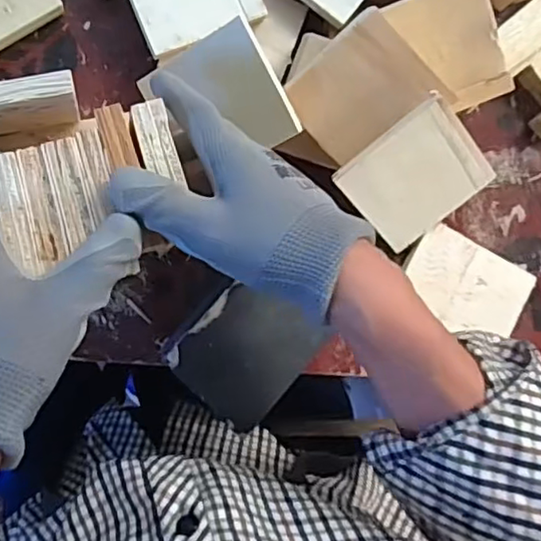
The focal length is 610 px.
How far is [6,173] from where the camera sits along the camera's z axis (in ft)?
1.061

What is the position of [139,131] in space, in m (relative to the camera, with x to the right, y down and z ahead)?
(-0.077, -0.081, 0.342)

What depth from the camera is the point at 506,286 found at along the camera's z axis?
1.674 feet

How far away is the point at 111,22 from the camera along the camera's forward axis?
43.6 cm

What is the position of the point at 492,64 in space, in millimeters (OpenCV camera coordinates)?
(157, -153, 463)

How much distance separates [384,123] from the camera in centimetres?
43.4

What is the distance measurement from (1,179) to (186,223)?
0.109 m

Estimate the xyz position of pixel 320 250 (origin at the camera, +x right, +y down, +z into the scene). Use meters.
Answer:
(0.022, -0.013, 0.323)

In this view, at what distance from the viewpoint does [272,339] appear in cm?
43.6

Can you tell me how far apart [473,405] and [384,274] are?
2.82 inches

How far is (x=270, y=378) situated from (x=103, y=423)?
0.483ft

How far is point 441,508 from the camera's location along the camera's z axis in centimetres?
35.0

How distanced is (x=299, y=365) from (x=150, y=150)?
0.183 meters

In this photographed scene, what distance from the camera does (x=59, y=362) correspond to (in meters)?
0.307

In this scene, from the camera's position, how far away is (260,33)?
0.447 m

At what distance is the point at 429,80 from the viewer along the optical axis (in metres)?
0.435

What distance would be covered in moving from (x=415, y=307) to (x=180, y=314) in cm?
17.5
